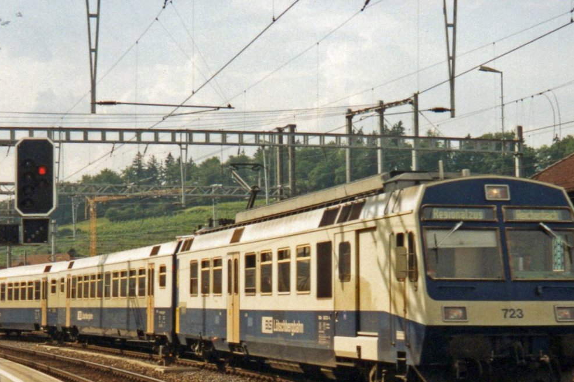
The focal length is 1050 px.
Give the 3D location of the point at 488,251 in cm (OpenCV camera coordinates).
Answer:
(261, 79, 1357)

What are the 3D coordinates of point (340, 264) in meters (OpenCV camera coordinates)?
(0.81, 1.11, 15.78)

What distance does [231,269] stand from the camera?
21.1m

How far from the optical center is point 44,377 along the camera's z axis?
69.7 ft

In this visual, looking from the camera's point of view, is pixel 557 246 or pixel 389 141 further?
pixel 389 141

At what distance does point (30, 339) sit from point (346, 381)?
3164 cm

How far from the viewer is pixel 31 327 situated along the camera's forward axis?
43.1 m

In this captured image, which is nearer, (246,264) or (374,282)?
(374,282)

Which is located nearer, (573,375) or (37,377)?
(573,375)

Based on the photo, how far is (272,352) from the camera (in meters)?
19.0

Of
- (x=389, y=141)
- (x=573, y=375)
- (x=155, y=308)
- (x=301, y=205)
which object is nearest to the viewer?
(x=573, y=375)

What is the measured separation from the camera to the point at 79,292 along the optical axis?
36457mm

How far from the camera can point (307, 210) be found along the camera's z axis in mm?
18010

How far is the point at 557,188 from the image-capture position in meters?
14.2

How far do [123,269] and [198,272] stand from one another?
7.88 metres

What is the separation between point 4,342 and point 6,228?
28.7 metres

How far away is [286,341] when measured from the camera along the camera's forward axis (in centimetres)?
1801

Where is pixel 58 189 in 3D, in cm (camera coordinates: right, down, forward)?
(-1201, -9, 5550)

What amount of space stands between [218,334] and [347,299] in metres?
6.89

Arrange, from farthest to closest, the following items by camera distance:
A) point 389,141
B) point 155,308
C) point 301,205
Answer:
point 389,141 → point 155,308 → point 301,205

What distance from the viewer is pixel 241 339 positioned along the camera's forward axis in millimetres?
20414

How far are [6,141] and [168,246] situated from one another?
9977 mm

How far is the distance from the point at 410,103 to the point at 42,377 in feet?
71.8
